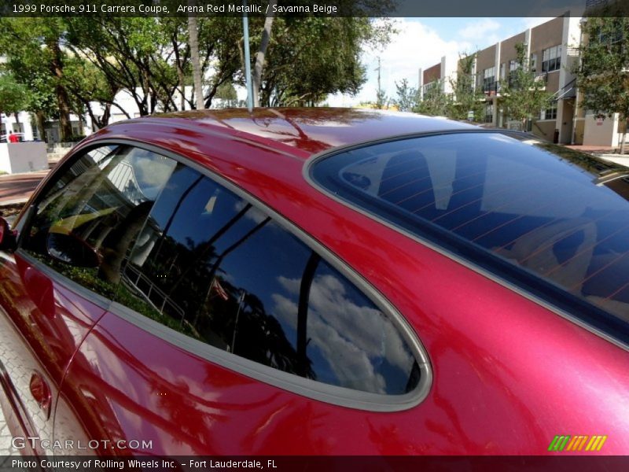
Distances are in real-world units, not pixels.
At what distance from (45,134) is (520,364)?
5057 cm

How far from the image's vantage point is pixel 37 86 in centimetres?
2628

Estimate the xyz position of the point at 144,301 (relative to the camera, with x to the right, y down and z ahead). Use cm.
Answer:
(-53, 20, 148)

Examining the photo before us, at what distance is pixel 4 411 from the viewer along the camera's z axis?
2.29 meters

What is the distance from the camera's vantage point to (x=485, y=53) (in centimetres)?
5694

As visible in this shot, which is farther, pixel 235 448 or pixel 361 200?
pixel 361 200

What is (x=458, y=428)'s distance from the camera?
84 cm

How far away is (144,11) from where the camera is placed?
17.9 m

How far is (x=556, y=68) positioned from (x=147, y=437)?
2073 inches

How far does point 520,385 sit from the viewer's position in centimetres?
84

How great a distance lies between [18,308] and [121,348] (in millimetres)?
884

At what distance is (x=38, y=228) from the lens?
2.26 metres

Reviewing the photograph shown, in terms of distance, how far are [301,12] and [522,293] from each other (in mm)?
16970

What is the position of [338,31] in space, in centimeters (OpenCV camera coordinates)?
(95, -808, 1870)

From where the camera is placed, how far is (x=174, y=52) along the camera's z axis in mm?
22391

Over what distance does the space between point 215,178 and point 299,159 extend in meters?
0.25

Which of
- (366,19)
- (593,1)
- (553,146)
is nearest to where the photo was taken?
(553,146)

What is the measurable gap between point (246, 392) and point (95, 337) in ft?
2.04

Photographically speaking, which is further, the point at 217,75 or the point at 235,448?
the point at 217,75

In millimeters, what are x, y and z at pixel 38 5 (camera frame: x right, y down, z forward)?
(-10275, -8604, 17688)

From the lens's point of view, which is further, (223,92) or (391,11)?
(223,92)

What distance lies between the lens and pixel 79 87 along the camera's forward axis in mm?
29984

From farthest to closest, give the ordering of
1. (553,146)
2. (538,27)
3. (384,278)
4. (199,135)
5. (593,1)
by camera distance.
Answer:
(538,27), (593,1), (553,146), (199,135), (384,278)
